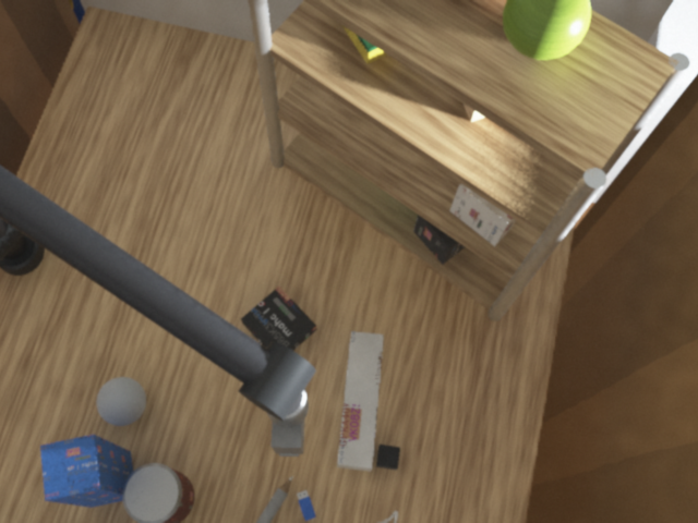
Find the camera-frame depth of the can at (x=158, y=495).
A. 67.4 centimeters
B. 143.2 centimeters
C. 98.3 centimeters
C. 98.3 centimeters
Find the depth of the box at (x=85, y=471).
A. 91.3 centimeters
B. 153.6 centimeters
A. 91.3 centimeters
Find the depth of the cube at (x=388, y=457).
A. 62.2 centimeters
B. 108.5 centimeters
B. 108.5 centimeters
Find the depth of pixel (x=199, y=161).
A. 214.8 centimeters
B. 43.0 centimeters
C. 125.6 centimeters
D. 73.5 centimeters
C. 125.6 centimeters
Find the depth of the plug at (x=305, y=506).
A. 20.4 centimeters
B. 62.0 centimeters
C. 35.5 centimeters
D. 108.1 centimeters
D. 108.1 centimeters
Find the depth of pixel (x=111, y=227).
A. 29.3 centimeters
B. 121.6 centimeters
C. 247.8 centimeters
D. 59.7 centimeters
B. 121.6 centimeters
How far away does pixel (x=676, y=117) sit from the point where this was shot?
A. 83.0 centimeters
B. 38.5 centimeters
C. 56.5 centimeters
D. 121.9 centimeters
D. 121.9 centimeters
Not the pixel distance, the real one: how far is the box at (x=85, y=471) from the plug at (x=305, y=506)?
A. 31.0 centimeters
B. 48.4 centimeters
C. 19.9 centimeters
A. 31.0 centimeters
